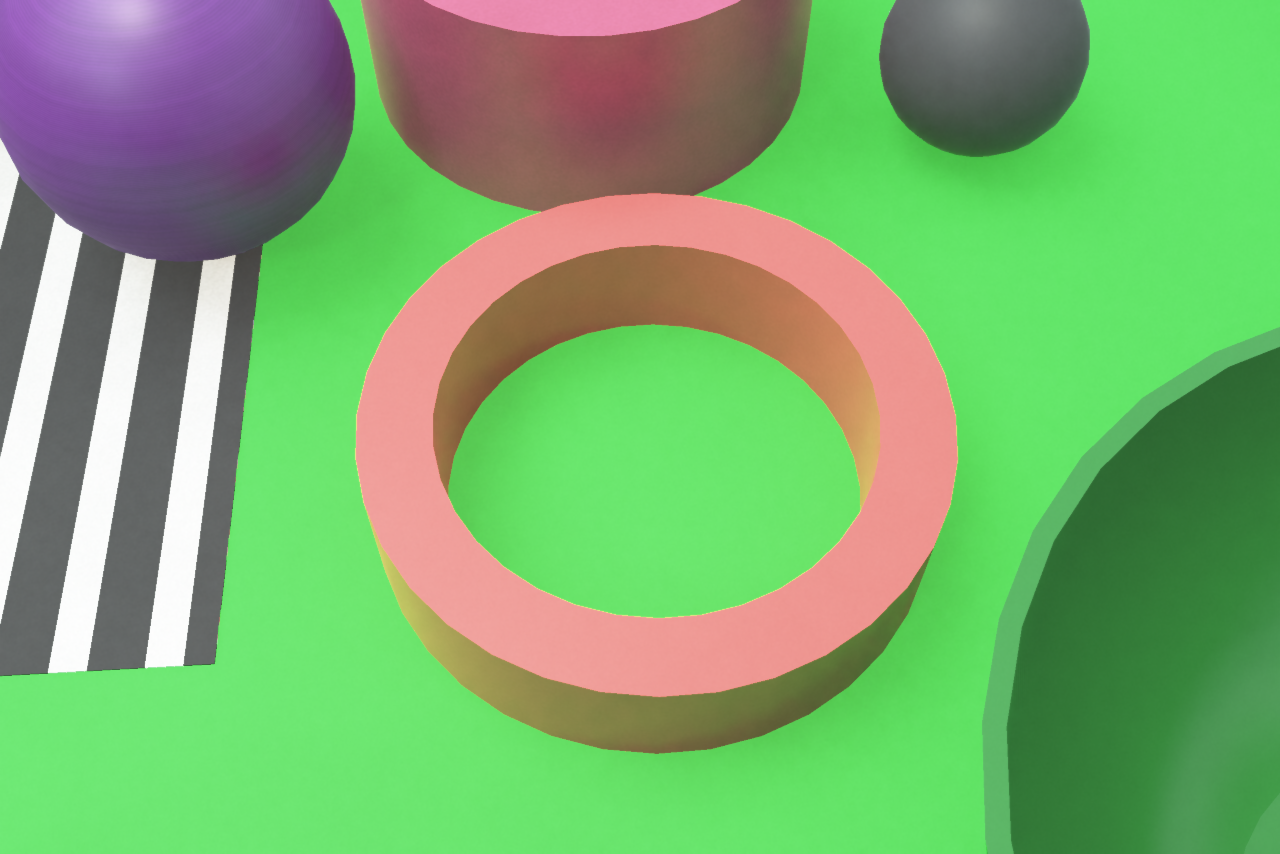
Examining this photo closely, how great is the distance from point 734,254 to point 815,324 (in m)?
0.02

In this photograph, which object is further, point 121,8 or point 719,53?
point 719,53

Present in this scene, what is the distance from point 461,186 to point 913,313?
0.10m

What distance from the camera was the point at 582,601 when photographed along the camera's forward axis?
24.3 centimetres

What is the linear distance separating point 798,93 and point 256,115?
126 mm

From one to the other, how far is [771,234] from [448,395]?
6.7cm

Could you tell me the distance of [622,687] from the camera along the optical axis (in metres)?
0.21

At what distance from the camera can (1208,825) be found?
0.22 meters

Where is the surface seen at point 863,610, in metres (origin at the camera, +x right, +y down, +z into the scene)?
(0.035, 0.029, 0.215)

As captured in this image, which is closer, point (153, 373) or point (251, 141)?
point (251, 141)

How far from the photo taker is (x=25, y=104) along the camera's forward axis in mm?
238

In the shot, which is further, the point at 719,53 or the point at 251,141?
the point at 719,53

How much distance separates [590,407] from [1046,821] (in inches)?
4.50

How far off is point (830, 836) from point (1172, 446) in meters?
0.08

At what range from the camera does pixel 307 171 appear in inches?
10.09

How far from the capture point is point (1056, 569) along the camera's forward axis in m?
0.19

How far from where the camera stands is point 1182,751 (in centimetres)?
21.9

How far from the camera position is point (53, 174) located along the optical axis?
24.3 centimetres

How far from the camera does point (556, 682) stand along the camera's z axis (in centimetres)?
20.9

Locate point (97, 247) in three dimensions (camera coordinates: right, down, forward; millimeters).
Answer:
(-112, -37, 286)

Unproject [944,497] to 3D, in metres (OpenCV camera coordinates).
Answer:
(0.050, 0.012, 0.227)
